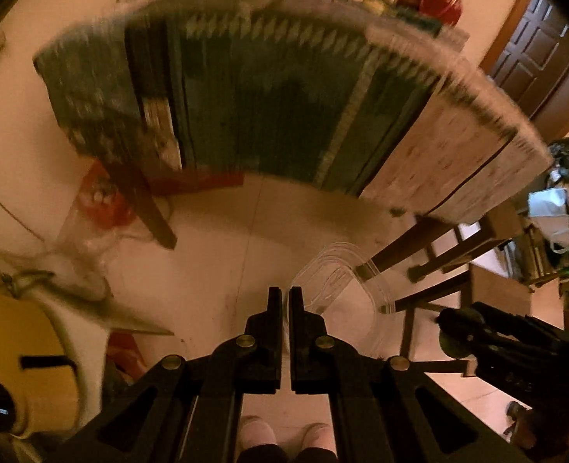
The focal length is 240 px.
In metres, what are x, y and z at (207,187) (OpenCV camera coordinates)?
(-0.280, -0.160, 0.826)

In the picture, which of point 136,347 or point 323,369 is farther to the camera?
point 136,347

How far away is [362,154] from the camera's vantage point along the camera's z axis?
25.7cm

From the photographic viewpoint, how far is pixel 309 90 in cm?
19.3

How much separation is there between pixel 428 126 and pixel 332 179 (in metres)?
0.14

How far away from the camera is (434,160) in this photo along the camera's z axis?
23.9cm

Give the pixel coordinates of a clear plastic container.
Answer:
(340,291)

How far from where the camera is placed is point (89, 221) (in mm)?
645

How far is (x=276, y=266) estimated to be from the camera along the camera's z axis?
76.8 centimetres

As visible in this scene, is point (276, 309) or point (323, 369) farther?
point (276, 309)

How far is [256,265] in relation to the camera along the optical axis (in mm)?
758

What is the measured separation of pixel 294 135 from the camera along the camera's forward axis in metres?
0.25

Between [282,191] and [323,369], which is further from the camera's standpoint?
[282,191]

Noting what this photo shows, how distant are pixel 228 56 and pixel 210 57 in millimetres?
16

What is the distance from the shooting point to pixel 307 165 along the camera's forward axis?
28.7cm

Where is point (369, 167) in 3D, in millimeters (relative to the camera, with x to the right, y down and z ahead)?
(105, -79, 274)

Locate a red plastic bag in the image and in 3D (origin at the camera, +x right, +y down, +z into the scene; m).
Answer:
[104, 202], at (-0.590, -0.098, 0.612)

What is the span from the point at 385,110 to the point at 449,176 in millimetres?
141

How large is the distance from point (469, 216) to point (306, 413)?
0.69m
